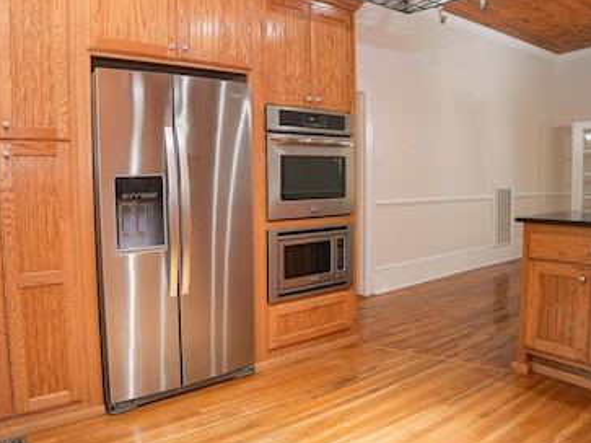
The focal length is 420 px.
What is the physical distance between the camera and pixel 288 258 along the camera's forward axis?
2.84 m

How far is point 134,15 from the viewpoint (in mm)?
2111

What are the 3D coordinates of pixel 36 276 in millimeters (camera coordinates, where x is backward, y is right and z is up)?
(-1892, -1266, -269)

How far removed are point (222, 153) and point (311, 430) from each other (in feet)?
5.02

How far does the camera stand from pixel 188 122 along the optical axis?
2.27 metres

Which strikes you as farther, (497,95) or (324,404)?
(497,95)

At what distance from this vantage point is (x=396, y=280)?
4983mm

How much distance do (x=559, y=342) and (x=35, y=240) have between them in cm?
301

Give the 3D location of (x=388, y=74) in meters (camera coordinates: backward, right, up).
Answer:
(-4.70, 0.94, 1.57)

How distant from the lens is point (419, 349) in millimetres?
3303

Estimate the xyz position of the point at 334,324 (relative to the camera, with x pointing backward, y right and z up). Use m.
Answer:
(-3.17, 0.25, -0.74)

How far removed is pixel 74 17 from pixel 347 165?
199 cm

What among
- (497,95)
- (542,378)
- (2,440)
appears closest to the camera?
(2,440)

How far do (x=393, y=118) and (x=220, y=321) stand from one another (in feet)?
10.6

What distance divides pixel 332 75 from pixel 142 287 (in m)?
1.95

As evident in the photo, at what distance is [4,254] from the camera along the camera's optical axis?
180 cm

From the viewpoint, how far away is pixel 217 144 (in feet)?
7.89

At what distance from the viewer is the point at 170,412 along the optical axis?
221 centimetres

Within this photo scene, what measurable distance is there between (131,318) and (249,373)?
0.92 metres

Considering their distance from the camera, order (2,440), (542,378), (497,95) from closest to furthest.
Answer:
1. (2,440)
2. (542,378)
3. (497,95)

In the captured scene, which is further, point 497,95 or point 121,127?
point 497,95

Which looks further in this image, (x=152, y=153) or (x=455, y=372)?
(x=455, y=372)

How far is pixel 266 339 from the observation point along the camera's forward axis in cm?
278
